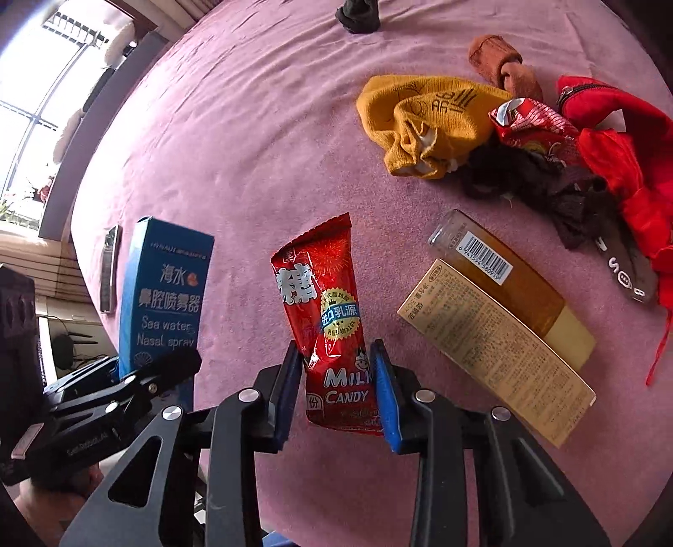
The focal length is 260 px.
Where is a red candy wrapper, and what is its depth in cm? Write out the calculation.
Location: (314, 266)
Edges: (293, 334), (361, 324)
Apparent size = √((361 − 293)² + (334 − 324)²) = 69 px
Physical size ≈ 3.2 cm
Depth = focal length × physical size / apparent size = 260 × 3.2 / 69 = 12.1 cm
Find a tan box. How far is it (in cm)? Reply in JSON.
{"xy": [447, 308], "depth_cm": 11.6}
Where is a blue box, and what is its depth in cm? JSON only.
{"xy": [169, 257], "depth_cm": 12.0}
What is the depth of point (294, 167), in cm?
20.3
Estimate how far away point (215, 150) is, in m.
0.252
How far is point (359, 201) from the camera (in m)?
0.176
